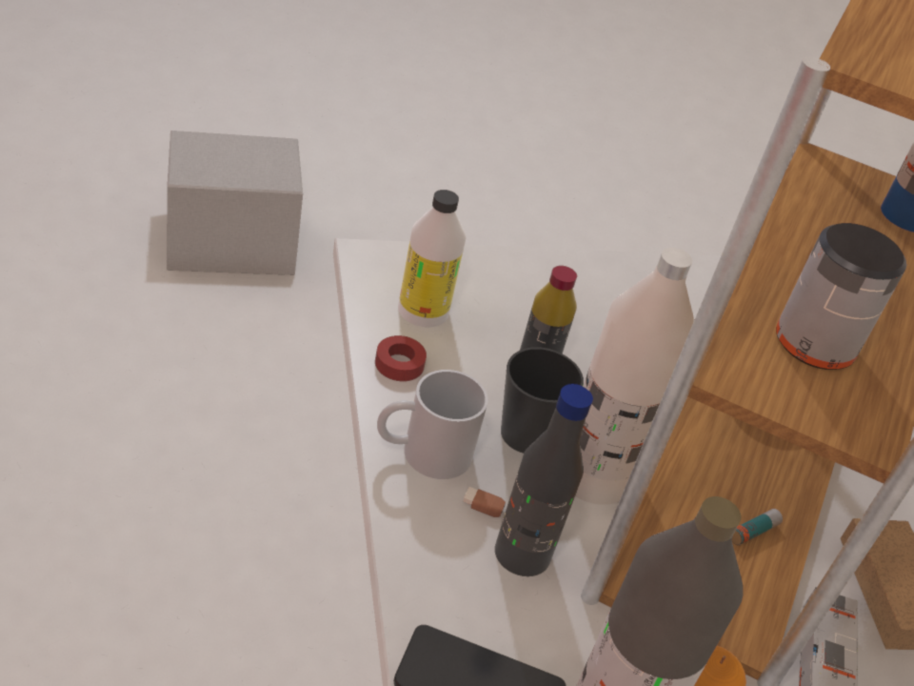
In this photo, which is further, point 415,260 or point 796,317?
point 415,260

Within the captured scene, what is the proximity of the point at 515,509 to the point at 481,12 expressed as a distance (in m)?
2.96

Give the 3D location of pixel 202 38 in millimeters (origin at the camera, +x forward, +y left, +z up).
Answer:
(3328, 752, 898)

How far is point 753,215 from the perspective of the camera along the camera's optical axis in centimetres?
81.8

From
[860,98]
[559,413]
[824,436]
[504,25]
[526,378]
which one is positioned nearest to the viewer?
[860,98]

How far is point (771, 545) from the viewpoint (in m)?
1.22

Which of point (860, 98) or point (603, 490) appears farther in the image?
point (603, 490)

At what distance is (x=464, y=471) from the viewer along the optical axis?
1234 mm

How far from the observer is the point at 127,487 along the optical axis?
2065mm

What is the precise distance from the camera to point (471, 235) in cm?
283.1

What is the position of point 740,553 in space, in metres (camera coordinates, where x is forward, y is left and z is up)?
(1.202, -0.302, -0.224)

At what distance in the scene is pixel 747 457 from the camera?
51.70 inches

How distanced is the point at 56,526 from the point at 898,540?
140.4cm

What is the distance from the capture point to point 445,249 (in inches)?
52.27

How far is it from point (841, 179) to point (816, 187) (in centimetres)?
4.2

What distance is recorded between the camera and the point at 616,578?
1148mm

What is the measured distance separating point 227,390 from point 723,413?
1217mm

